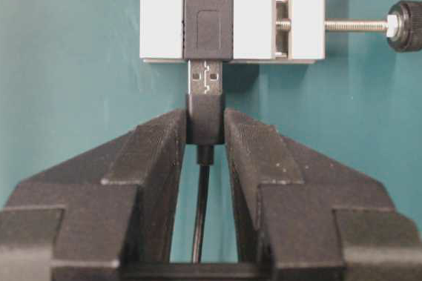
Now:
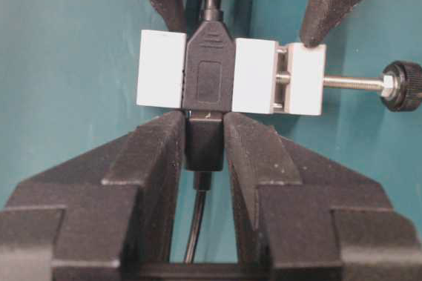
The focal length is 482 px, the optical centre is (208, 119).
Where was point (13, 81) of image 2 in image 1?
[28, 56]
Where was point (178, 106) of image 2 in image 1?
[180, 56]
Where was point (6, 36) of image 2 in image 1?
[18, 13]
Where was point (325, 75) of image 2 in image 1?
[326, 19]
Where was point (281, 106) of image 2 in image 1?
[285, 55]
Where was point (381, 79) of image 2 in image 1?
[385, 20]
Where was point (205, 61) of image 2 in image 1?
[204, 13]
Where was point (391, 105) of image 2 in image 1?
[397, 45]
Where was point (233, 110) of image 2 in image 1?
[235, 57]
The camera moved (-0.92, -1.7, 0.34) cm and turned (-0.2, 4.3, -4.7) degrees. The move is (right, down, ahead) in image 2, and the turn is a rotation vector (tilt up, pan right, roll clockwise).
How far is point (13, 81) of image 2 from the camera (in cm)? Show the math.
In image 1: (28, 56)
Lens distortion: small
Without the rotation = (28, 56) rotated by (0.2, -4.3, 4.7) degrees = (-8, 36)
Shift in y = 36 - 81 = -45 px
Pixels from centre = 36 - 119 = -83 px
Depth = (focal length * move down - pixels from centre * move ahead) / shift = (482 * (-1.7) - (-83) * 0.34) / (-45) = (-819.4 - (-28.22)) / (-45) = -791.18 / (-45) = 17.6 cm
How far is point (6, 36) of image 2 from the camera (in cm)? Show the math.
In image 1: (18, 13)
Lens distortion: small
Without the rotation = (18, 13) rotated by (0.2, -4.3, 4.7) degrees = (-15, -10)
Shift in y = -10 - 36 = -46 px
Pixels from centre = -10 - 119 = -129 px
Depth = (focal length * move down - pixels from centre * move ahead) / shift = (482 * (-1.7) - (-129) * 0.34) / (-46) = (-819.4 - (-43.86)) / (-46) = -775.54 / (-46) = 16.9 cm
